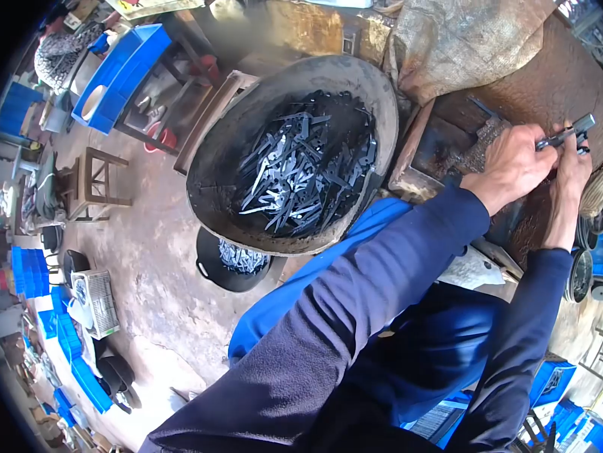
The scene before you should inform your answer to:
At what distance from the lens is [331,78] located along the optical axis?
0.45m

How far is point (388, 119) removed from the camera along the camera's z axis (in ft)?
1.34

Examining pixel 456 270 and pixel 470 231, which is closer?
pixel 470 231

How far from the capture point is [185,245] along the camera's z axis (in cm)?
135.7

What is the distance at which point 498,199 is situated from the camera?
0.17 m

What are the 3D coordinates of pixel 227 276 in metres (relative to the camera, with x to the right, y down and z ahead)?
(-0.390, 0.254, 1.150)

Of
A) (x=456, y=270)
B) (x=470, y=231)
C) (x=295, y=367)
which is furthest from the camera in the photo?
(x=456, y=270)

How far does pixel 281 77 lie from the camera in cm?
42.4

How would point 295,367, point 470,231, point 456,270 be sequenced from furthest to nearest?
1. point 456,270
2. point 470,231
3. point 295,367

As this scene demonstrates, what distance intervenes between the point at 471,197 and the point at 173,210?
1539mm

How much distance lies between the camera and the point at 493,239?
44.9 centimetres

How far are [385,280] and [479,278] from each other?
1.521 feet

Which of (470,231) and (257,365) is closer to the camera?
(257,365)

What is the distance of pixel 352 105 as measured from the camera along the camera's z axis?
452 mm

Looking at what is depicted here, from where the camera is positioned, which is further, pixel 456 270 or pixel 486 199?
pixel 456 270

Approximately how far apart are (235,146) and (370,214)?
0.37m

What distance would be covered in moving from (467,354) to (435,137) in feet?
1.57

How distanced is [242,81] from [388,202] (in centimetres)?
65.6

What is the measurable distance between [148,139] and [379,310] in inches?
54.48

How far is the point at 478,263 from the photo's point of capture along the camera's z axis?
0.43 m

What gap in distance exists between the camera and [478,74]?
0.723 feet

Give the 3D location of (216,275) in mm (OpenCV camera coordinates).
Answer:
(-442, 244, 1116)

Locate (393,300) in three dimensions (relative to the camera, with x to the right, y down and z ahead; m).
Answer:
(0.090, 0.074, 0.207)
